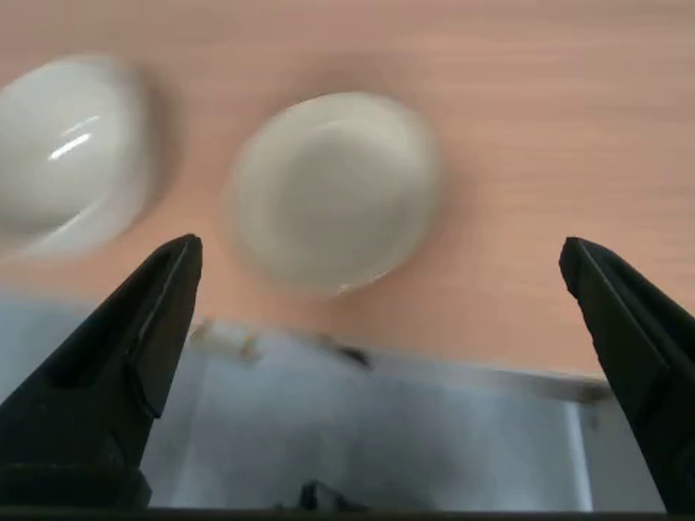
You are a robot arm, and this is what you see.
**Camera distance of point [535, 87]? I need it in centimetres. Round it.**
It's roughly 32 cm from the lens.

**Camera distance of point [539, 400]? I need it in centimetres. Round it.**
It's roughly 91 cm from the lens.

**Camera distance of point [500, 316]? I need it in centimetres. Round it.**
It's roughly 28 cm from the lens.

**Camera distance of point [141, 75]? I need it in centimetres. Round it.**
It's roughly 43 cm from the lens.

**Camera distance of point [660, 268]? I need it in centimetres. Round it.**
It's roughly 27 cm from the lens.

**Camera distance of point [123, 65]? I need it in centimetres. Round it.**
It's roughly 44 cm from the lens.

